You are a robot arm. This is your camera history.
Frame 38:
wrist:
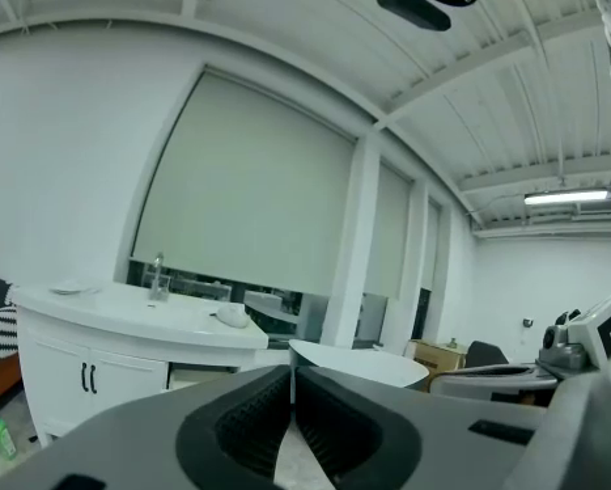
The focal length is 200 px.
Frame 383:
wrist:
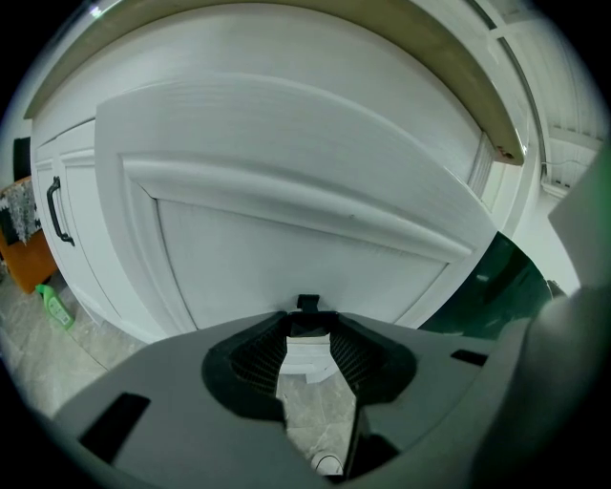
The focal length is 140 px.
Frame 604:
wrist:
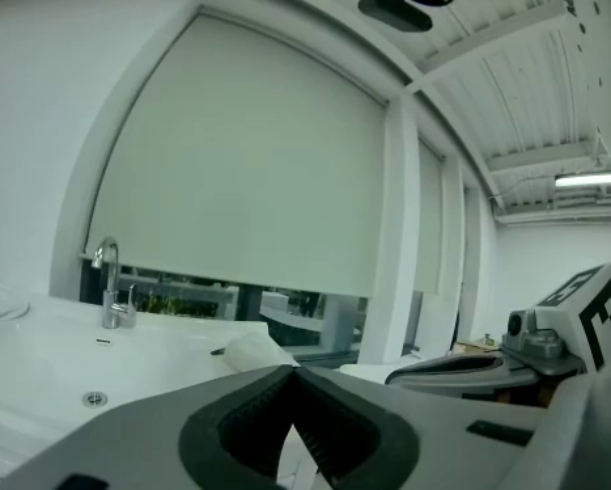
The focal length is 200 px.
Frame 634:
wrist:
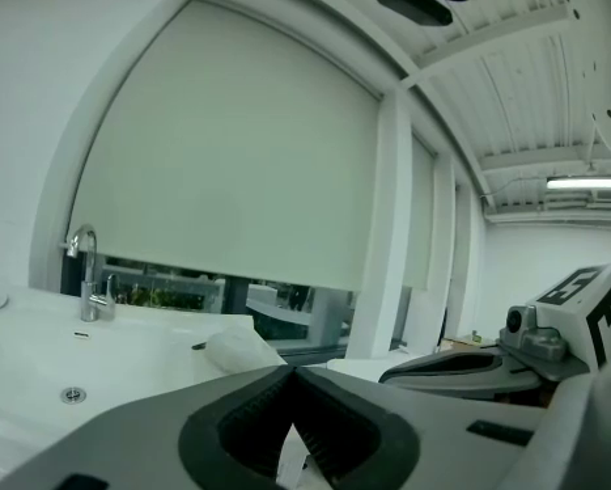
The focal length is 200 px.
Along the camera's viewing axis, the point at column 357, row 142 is 1.29 m out.
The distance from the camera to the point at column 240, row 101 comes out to 0.84 m.
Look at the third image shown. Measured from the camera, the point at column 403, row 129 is 1.40 m away.
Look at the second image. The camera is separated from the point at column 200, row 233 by 0.10 m.
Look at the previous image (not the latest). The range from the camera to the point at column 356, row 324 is 1.58 m.
